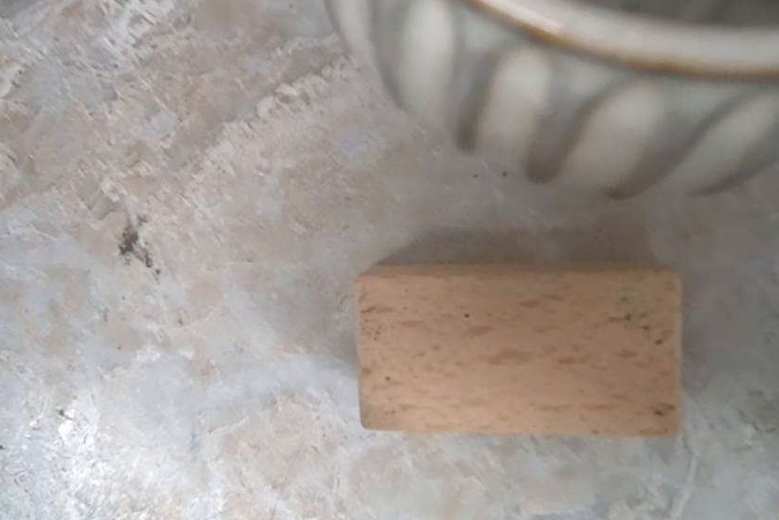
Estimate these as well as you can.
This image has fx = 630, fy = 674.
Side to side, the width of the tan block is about 30 millimeters.
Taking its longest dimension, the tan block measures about 59 millimeters.
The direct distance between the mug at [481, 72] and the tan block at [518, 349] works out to 69 millimeters.
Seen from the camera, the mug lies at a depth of 62 millimeters.
